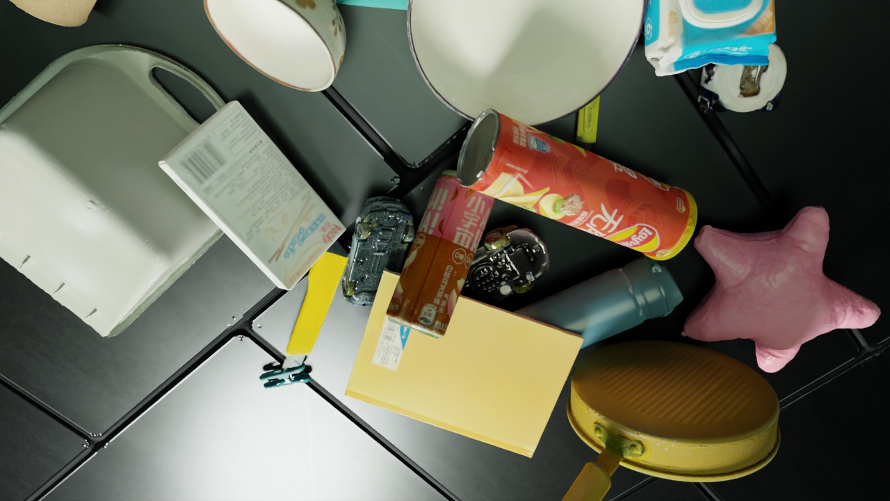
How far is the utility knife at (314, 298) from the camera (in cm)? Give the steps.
Opposite edges: (337, 242), (290, 367)
Physical size across the view: about 13.9 cm
Size in pixels = sqrt((337 - 290)^2 + (367 - 242)^2) = 134 px
Focal length: about 640 px
Distance from the camera = focal length * physical size / size in pixels = 640 * 13.9 / 134 = 66.4 cm
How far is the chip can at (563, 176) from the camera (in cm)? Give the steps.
Opposite edges: (464, 142), (691, 236)
Physical size across the view: about 22.0 cm
Size in pixels = sqrt((691 - 464)^2 + (236 - 142)^2) = 246 px
Distance from the camera = focal length * physical size / size in pixels = 640 * 22.0 / 246 = 57.2 cm
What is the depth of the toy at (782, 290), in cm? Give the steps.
Opposite edges: (687, 317), (879, 316)
Physical size across the view: about 19.4 cm
Size in pixels = sqrt((879 - 687)^2 + (317 - 316)^2) = 192 px
Distance from the camera = focal length * physical size / size in pixels = 640 * 19.4 / 192 = 64.7 cm
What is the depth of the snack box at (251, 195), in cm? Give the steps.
Opposite edges: (194, 129), (319, 258)
Physical size across the view: about 16.2 cm
Size in pixels = sqrt((319 - 194)^2 + (258 - 129)^2) = 180 px
Distance from the camera = focal length * physical size / size in pixels = 640 * 16.2 / 180 = 57.6 cm
